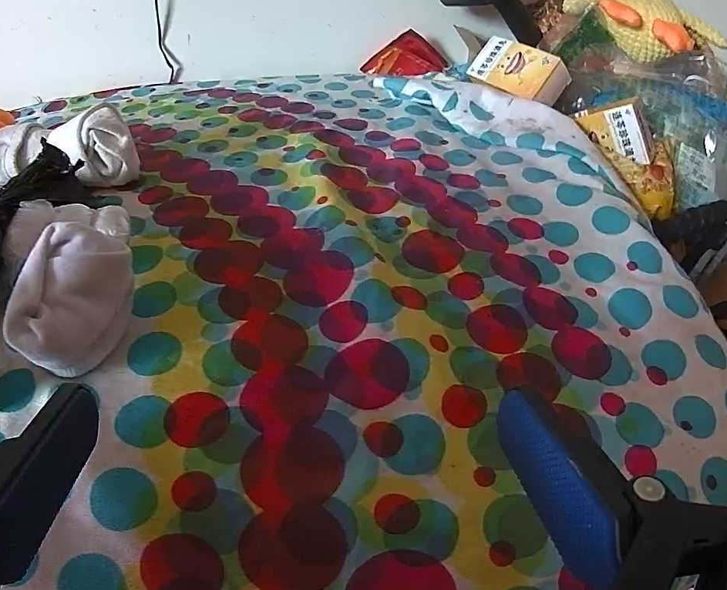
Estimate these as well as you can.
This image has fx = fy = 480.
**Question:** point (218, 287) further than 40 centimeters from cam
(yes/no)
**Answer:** No

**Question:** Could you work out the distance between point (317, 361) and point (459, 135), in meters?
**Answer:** 0.259 meters

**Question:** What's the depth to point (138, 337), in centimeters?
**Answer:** 19.6 centimeters

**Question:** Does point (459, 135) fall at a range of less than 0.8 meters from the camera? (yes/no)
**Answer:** Yes

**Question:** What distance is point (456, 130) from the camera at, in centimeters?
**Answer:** 38.2 centimeters

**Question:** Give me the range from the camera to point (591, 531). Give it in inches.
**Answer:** 2.8 inches

